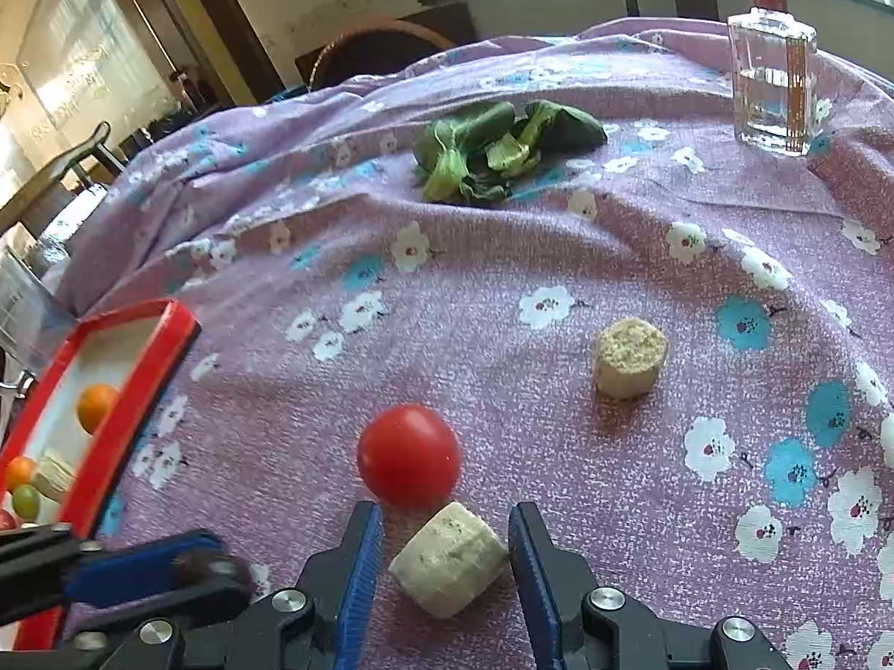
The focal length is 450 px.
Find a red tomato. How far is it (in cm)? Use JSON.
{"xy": [410, 454], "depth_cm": 13.4}
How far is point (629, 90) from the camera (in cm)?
26.5
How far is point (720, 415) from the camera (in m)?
0.129
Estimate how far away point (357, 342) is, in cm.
21.0
